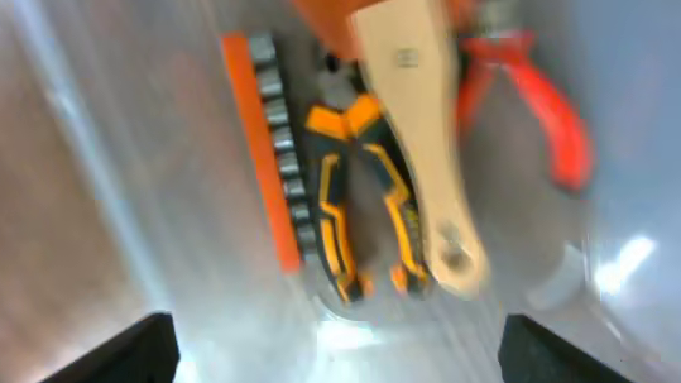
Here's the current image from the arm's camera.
Please report the left/right offset of the pale wooden handle seen at <420, 121> from the gripper. Answer: right by 38 mm
What is the forward (approach-axis) distance from the jaw tips to the pale wooden handle seen at <420, 121>? Answer: 105 mm
